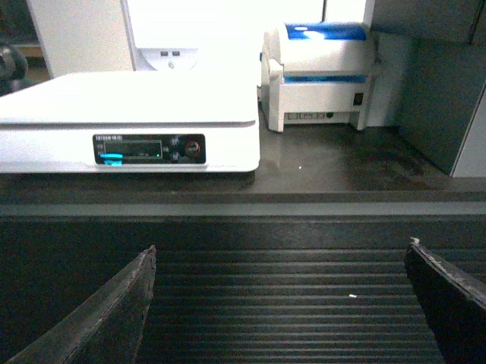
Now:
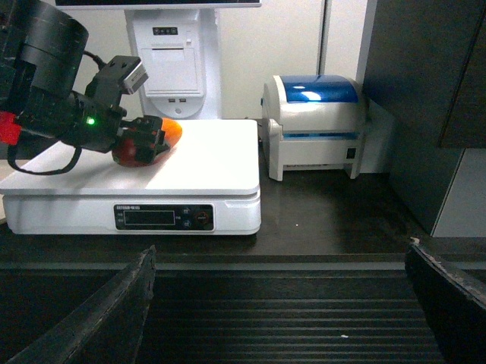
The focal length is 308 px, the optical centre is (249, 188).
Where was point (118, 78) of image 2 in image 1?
moved
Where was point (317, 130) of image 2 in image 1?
[321, 71]
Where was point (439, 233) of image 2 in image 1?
[460, 172]
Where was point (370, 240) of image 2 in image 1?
[383, 180]
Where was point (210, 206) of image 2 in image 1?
[202, 136]
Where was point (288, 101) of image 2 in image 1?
[289, 38]
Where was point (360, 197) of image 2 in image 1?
[369, 145]
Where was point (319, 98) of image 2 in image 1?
[323, 36]
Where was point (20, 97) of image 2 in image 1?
moved
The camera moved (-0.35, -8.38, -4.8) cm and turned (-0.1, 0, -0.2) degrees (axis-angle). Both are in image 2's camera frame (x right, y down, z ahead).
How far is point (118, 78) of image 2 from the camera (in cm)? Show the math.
In image 1: it moved, so can't triangulate
Depth ~ 34.9 cm
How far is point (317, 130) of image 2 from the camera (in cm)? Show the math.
In image 1: (321, 71)
Lens distortion: small
Corrected for the turn = (321, 71) rotated by (0.1, 0, 0.2) degrees = (321, 71)
Shift in y = 71 - 130 = -59 px
Pixels from centre = 71 - 188 = -117 px
Depth = (focal length * move down - pixels from centre * move ahead) / shift = (308 * (-8.38) - (-117) * (-4.8)) / (-59) = (-2581.04 - 561.6) / (-59) = -3142.64 / (-59) = 53.3 cm
